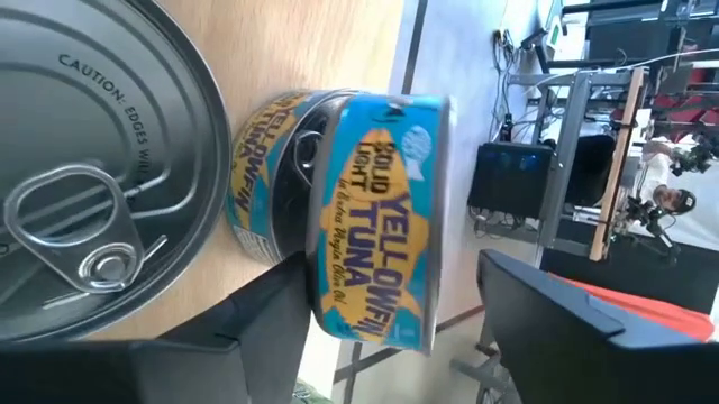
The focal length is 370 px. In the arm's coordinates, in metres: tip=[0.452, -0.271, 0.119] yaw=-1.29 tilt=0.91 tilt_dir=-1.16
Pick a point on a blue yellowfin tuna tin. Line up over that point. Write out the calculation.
Blue yellowfin tuna tin: at (376, 213)
Going straight down, the gripper lands at: (308, 236)
Gap right in the image ≈ -0.016 m (measured parallel to the ground, though from here the point appears right of the landing spot)
Gap up in the image ≈ 0.020 m
Image right, in the arm's axes = (cos(yaw), sin(yaw)) = (cos(-1.29), sin(-1.29)) = (0.277, -0.961)
Image up, in the arm's axes = (-sin(yaw), cos(yaw)) = (0.961, 0.277)
Move = gap right × image right + gap up × image up = -0.016 × (0.277, -0.961) + 0.020 × (0.961, 0.277) = (0.015, 0.021) m
Goal = tip + move = (0.452, -0.271) + (0.015, 0.021) = (0.467, -0.250) m
Distance to move = √(0.015² + 0.021²) = 0.026 m
Already lined up (within 0.02 m)? 0.026 ≥ 0.02, so no
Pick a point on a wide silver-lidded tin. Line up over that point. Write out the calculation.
Wide silver-lidded tin: at (91, 168)
Going straight down, the gripper lands at: (308, 236)
Gap right in the image ≈ -0.061 m
Gap up in the image ≈ 0.032 m
Image right, in the arm's axes = (cos(yaw), sin(yaw)) = (cos(-1.29), sin(-1.29)) = (0.277, -0.961)
Image up, in the arm's axes = (-sin(yaw), cos(yaw)) = (0.961, 0.277)
Move = gap right × image right + gap up × image up = -0.061 × (0.277, -0.961) + 0.032 × (0.961, 0.277) = (0.014, 0.067) m
Goal = tip + move = (0.452, -0.271) + (0.014, 0.067) = (0.466, -0.204) m
Distance to move = √(0.014² + 0.067²) = 0.068 m
Already lined up (within 0.02 m)? 0.068 ≥ 0.02, so no
